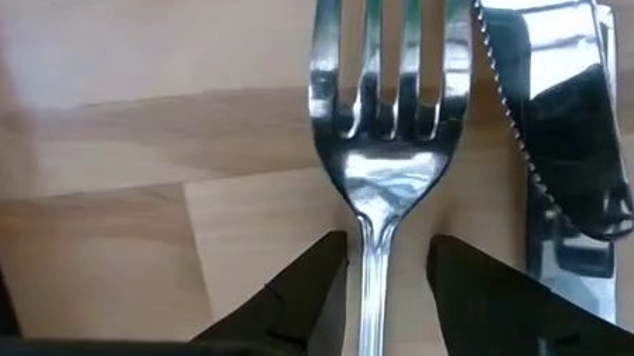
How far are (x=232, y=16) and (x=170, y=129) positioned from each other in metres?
0.032

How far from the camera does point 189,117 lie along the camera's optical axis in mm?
112

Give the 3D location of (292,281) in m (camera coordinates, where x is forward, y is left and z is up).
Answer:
(0.077, 0.004, -0.017)

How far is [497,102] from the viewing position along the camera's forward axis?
97 millimetres

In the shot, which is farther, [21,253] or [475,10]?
[21,253]

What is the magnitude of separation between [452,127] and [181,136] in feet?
0.212

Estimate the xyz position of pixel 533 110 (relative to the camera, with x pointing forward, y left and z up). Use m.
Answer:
(0.085, -0.041, 0.013)

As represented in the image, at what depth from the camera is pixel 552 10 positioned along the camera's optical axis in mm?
81

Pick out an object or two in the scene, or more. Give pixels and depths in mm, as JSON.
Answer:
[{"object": "fork", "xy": [384, 129], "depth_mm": 98}, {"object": "knife", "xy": [558, 129], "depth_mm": 84}]

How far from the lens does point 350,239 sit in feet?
0.366

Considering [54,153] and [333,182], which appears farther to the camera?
[54,153]

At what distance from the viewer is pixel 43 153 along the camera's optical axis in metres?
0.123

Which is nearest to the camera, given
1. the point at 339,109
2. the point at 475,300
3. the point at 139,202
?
the point at 475,300

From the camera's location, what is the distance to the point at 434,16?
9.4 cm

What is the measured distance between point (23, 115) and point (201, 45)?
0.177 feet

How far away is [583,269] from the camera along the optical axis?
0.316ft

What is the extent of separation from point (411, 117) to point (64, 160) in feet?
0.298

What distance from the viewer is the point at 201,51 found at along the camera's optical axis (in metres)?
0.107
